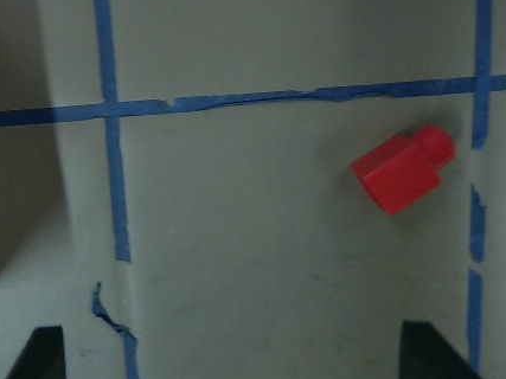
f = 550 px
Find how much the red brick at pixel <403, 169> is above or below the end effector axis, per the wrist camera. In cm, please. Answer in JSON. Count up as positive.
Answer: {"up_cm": 2.0}
